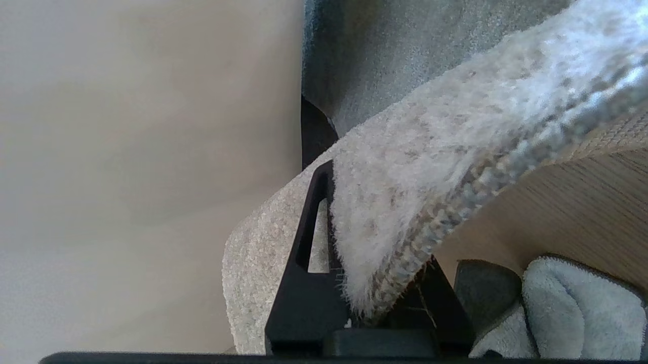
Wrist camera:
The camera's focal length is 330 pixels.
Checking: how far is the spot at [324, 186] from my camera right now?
11.1 cm.

